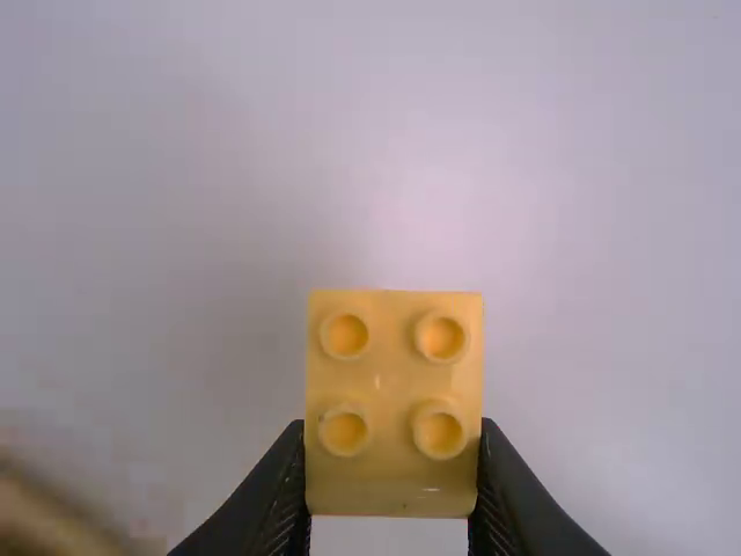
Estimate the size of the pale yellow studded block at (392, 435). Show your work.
Actual span: about 4.1 cm
Endpoints: (390, 515), (396, 291)
Span in pixels = sqrt((396 - 390)^2 + (515 - 291)^2) = 224 px
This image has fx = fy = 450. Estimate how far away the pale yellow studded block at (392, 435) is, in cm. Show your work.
Depth = focal length * actual span / span in pixels = 450 * 4.1 / 224 = 8.2 cm
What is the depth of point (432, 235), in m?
0.177
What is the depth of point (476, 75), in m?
0.173
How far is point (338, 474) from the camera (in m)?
0.082
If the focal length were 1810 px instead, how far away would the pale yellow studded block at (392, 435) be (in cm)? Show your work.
Depth = focal length * actual span / span in pixels = 1810 * 4.1 / 224 = 33.1 cm
